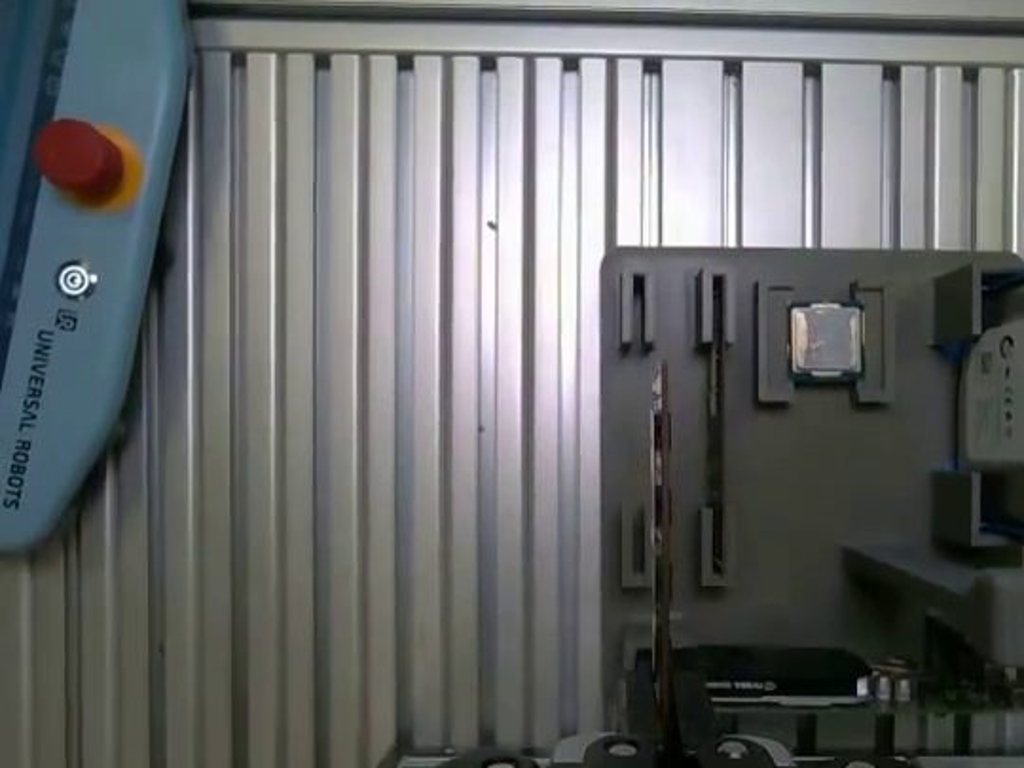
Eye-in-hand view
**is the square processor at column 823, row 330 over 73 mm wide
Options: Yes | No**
No

